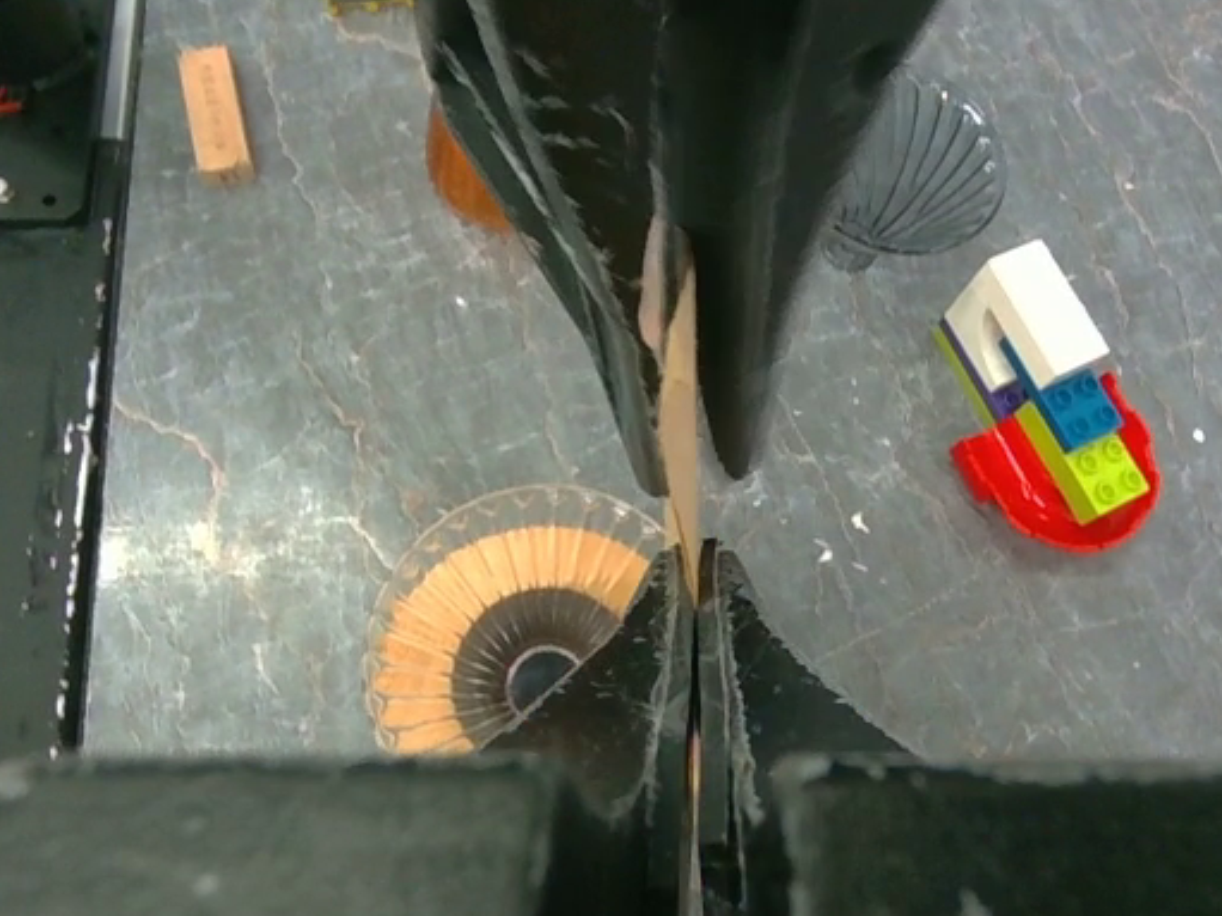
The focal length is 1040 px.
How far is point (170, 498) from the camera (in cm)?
46.7
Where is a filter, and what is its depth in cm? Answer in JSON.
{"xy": [522, 572], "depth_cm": 33.4}
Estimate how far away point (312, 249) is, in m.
0.517
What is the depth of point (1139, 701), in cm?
50.8
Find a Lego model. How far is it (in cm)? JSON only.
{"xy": [1055, 462], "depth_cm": 49.8}
